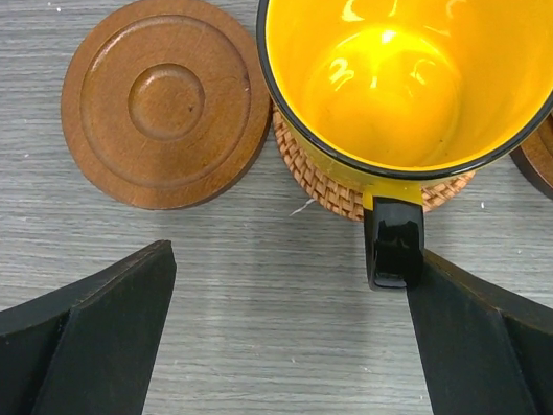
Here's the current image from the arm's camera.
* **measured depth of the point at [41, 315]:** 83 millimetres
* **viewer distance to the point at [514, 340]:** 74 millimetres
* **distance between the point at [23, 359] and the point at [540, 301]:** 206 millimetres
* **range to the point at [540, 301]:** 187 millimetres
